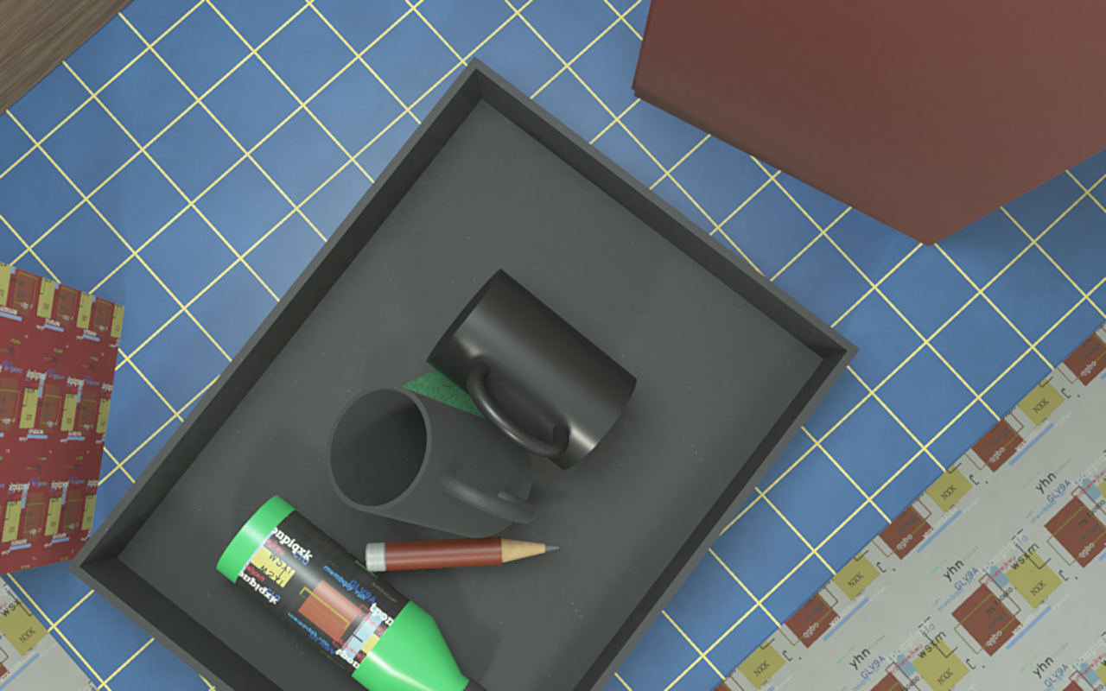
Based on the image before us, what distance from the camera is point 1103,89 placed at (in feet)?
1.844

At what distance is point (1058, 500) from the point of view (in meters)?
1.650

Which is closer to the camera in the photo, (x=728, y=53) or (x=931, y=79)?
(x=931, y=79)

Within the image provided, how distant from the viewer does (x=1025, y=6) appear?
1.735ft

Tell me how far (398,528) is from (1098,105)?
0.506 meters

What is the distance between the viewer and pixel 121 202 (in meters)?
0.903

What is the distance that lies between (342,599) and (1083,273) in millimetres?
533

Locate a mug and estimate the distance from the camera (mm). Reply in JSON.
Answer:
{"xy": [532, 372], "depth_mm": 784}

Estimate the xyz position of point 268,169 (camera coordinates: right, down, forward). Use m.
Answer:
(-0.192, -0.119, 0.905)

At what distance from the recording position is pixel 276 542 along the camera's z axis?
0.825m

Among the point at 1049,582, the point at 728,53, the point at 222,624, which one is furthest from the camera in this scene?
the point at 1049,582

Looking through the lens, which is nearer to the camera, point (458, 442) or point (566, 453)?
point (458, 442)

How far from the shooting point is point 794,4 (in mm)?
637

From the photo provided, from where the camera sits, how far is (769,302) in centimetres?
85.3

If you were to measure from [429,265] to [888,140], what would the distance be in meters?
0.315

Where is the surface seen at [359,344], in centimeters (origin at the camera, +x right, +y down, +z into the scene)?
(-12.9, -0.1, 89.2)

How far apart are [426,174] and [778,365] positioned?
0.268m

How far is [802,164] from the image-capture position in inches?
34.19
